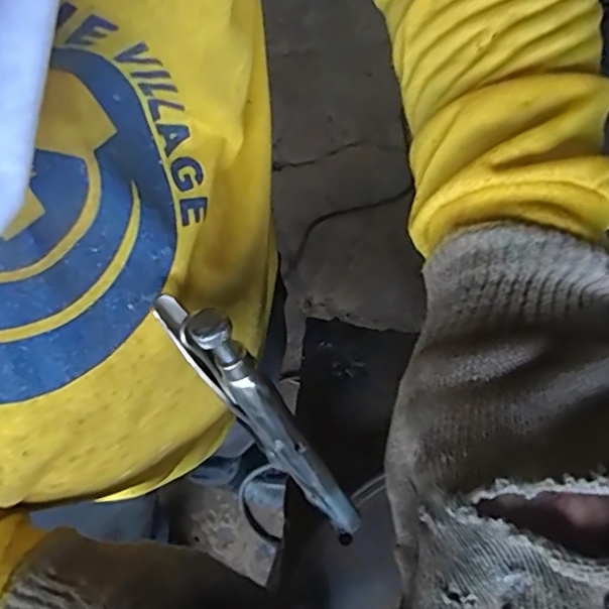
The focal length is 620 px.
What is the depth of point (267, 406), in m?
0.25
